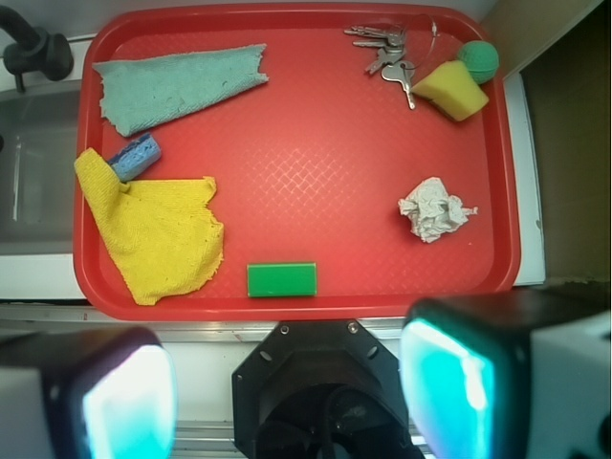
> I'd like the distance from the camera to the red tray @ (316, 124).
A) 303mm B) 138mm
A
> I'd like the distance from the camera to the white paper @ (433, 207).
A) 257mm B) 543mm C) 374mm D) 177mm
A
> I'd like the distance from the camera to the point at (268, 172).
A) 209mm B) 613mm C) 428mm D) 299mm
D
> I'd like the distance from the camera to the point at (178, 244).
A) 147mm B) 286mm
B
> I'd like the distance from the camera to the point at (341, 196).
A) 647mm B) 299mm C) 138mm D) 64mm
B
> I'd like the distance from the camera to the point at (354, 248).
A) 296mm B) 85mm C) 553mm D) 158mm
A
